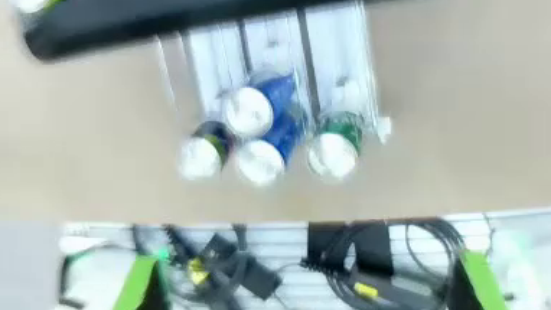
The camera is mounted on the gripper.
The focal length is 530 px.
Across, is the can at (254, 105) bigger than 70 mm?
nope
